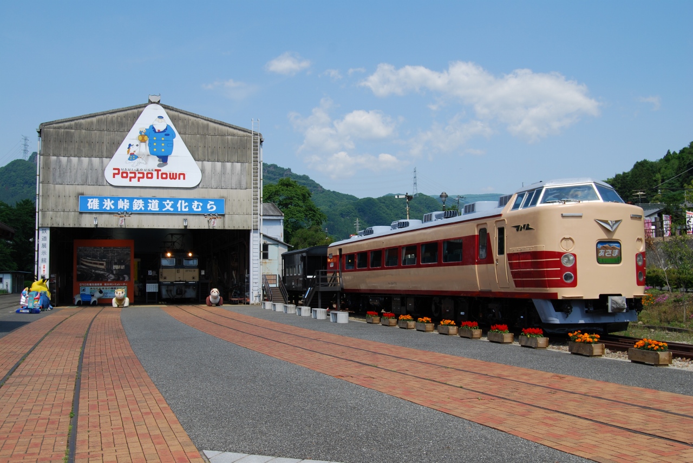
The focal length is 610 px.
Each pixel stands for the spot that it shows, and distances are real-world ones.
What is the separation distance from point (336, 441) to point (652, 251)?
1107 inches

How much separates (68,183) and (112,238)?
48.7 ft

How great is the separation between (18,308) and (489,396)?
31134 millimetres

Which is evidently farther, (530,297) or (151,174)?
(151,174)

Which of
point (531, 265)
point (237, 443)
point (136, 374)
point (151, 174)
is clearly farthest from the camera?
point (151, 174)

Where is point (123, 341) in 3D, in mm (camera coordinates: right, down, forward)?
(-5467, 2697, 14828)

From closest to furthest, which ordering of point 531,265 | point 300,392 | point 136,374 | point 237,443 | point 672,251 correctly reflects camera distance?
point 237,443, point 300,392, point 136,374, point 531,265, point 672,251

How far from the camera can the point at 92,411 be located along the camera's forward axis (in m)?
7.00

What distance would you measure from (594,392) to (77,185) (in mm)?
30532

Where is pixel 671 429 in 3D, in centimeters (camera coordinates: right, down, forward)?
(320, 196, 598)

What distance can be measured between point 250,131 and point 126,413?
29.2 m

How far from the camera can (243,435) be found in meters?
5.91

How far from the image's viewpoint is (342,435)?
589 cm

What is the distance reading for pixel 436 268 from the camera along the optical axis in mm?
17672

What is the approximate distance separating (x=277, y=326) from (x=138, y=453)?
46.6ft

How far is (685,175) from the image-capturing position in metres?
78.5

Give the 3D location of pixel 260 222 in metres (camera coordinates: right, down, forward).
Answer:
(-4.94, -0.55, 34.91)

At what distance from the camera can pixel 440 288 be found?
17.6 m

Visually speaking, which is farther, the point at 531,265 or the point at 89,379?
the point at 531,265

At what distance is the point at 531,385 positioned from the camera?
27.6ft

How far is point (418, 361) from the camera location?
35.8ft

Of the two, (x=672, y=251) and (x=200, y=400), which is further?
(x=672, y=251)

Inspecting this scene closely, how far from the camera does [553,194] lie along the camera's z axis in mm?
13617
